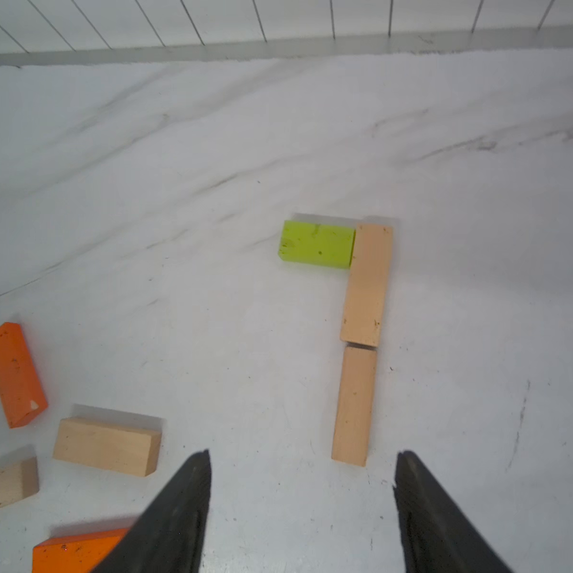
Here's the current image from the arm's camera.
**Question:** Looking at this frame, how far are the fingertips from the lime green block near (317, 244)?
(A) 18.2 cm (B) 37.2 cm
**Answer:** A

